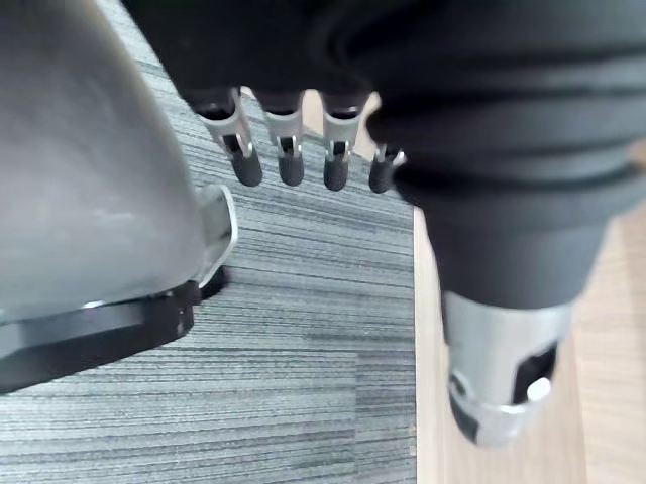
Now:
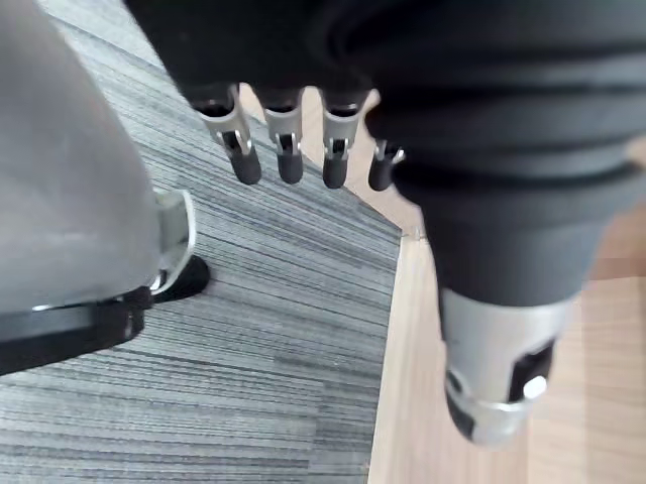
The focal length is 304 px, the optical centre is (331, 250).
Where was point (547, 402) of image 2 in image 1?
[596, 339]
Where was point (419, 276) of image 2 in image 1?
hidden
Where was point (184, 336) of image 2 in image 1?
[208, 326]
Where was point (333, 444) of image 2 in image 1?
[376, 410]
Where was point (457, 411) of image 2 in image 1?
on the gripper
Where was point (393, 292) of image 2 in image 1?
[414, 253]
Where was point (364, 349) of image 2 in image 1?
[393, 314]
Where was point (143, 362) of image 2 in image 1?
[175, 357]
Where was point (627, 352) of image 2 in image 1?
out of view
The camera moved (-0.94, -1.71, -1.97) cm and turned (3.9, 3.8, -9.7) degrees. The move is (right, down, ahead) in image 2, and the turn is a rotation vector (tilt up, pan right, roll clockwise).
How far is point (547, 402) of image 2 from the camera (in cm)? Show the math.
Match in image 1: (596, 339)
Lens distortion: small
With the camera's turn undone = (596, 339) rotated by (-3.9, -3.8, 9.7) degrees = (549, 398)
Disparity in y = 398 − 402 = -4 px, too small to triangulate
Depth by eye ≈ 59.2 cm
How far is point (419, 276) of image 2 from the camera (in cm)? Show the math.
Match in image 1: hidden, so can't triangulate
Depth by eye ≈ 57.2 cm
